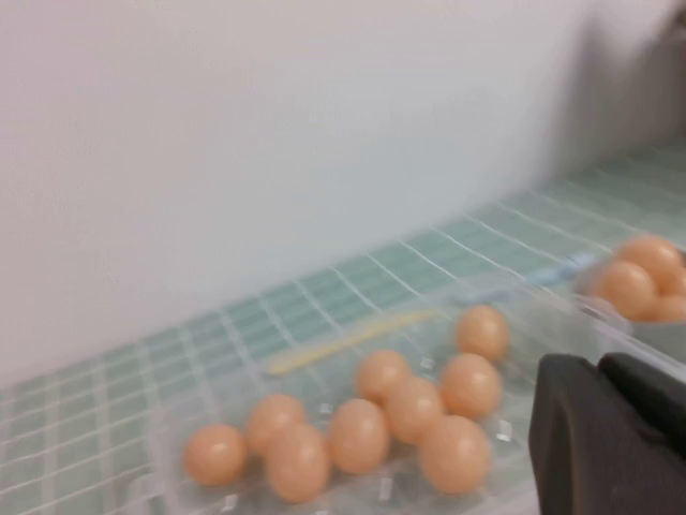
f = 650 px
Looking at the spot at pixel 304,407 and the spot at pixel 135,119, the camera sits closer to the spot at pixel 304,407.
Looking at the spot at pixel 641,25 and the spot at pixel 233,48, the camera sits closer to the spot at pixel 233,48.
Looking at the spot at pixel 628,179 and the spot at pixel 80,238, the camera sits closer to the spot at pixel 80,238.
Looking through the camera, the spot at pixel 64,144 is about 623 millimetres away.
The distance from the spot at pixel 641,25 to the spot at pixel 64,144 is 675 millimetres.
